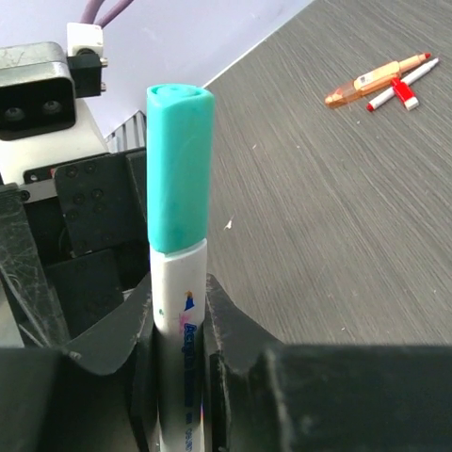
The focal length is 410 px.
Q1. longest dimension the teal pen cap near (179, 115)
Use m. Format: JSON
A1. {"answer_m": 0.031}

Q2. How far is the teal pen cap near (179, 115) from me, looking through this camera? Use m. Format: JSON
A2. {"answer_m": 0.066}

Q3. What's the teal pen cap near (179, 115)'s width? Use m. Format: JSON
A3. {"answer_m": 0.012}

